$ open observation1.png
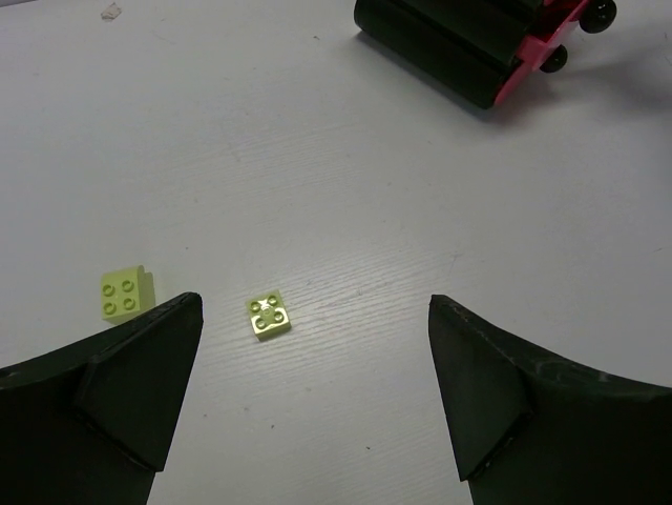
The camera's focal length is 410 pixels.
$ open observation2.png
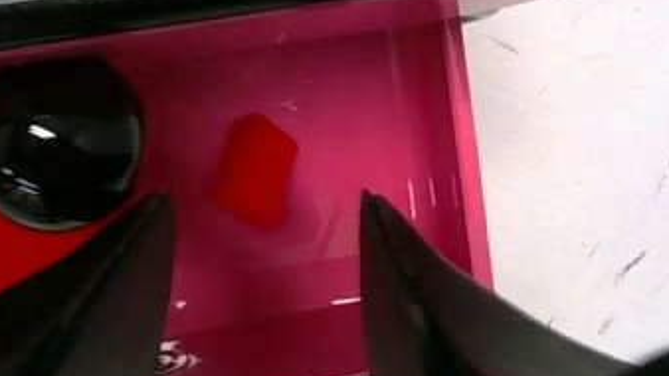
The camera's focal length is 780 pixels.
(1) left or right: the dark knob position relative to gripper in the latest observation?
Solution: Left
